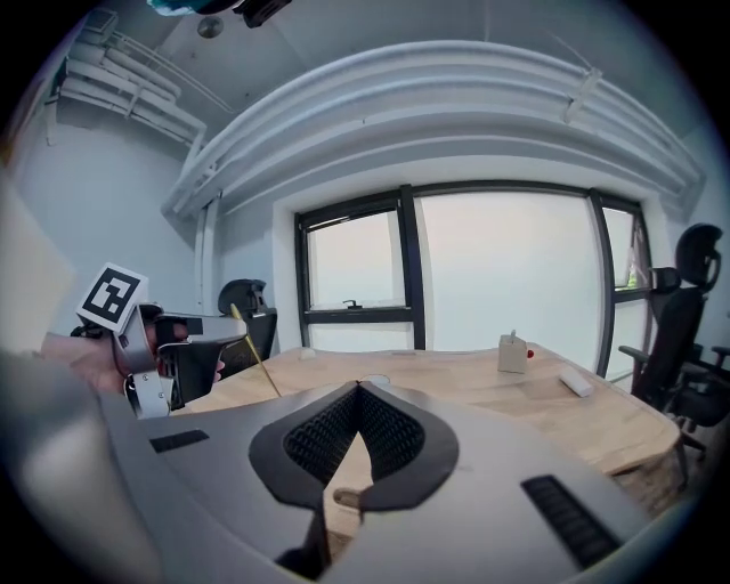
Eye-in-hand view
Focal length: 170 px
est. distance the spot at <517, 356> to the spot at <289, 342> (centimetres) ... 125
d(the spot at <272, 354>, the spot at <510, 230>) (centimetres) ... 179
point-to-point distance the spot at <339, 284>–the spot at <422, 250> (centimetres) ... 64
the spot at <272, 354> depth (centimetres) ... 103
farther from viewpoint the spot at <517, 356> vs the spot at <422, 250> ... spot at <422, 250>
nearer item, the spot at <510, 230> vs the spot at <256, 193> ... spot at <510, 230>
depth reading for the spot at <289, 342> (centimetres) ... 114
